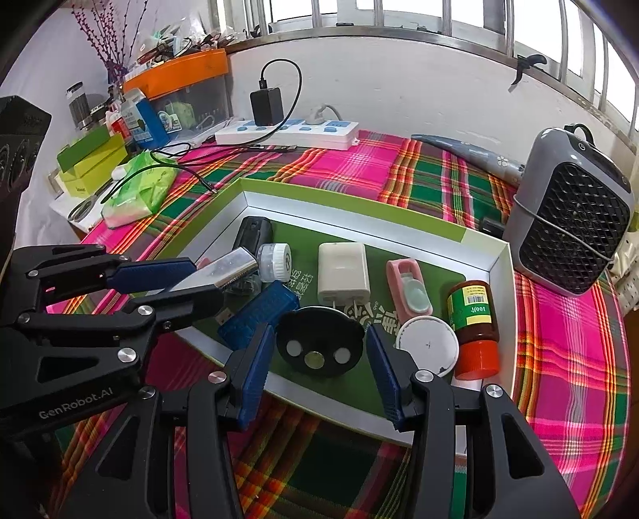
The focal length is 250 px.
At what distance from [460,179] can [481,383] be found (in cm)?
25.9

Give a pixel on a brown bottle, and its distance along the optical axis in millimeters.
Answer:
[473, 315], 115 millimeters

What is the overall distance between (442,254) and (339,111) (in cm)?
46.3

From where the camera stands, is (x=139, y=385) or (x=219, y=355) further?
(x=219, y=355)

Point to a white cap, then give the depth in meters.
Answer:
[427,345], 0.106 meters

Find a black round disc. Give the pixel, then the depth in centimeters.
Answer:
(319, 341), 12.3 centimeters

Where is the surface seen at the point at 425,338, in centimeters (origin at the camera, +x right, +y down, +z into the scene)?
(5.2, 3.4, 10.8)

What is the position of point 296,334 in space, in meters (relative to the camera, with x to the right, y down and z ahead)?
(-0.011, 0.035, 0.125)

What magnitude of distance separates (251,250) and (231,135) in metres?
0.32

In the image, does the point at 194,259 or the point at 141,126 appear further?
the point at 141,126

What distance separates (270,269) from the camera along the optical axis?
0.516ft

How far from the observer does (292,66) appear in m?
0.42

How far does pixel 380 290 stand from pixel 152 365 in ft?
0.56

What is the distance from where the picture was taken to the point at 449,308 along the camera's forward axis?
5.26 inches

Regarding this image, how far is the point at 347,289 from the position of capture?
14.5 cm

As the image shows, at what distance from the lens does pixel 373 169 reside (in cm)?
28.6

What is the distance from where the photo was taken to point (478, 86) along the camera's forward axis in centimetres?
30.6

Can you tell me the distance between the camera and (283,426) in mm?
113

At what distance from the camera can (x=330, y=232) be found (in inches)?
7.97

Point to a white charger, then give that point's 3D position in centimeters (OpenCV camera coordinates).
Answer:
[343,274], at (1.6, 0.4, 15.2)

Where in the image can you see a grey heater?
[571,223]

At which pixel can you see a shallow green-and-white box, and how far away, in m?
(495, 255), 0.152 m

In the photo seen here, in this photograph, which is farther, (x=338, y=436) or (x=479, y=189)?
(x=479, y=189)
